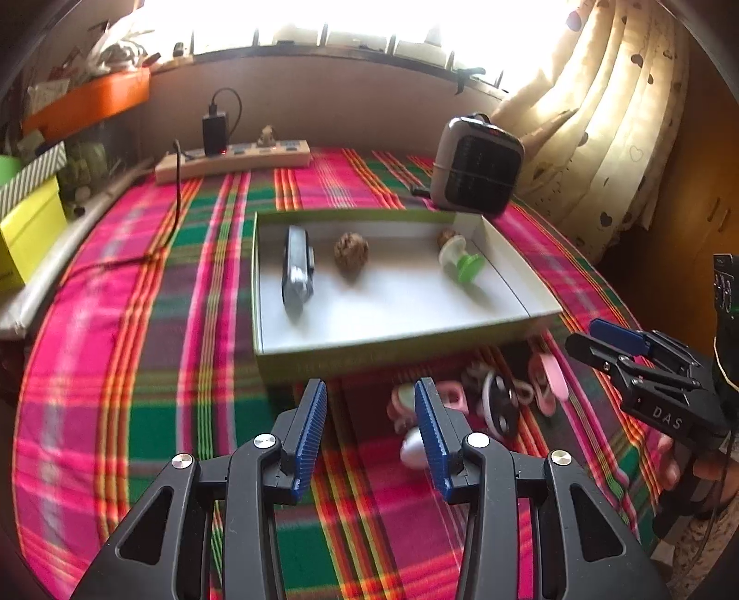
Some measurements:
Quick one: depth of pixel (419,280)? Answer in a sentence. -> It's roughly 24.6 centimeters from the lens.
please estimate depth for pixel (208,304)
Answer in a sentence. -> That's 19.1 centimeters.
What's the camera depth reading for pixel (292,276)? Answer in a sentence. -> I'd estimate 18.6 centimeters.
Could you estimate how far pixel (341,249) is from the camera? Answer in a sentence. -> I'd say 22.5 centimeters.
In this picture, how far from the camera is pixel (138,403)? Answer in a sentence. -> I'd estimate 13.0 centimeters.
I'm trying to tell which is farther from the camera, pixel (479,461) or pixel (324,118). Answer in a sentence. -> Pixel (324,118) is deeper.
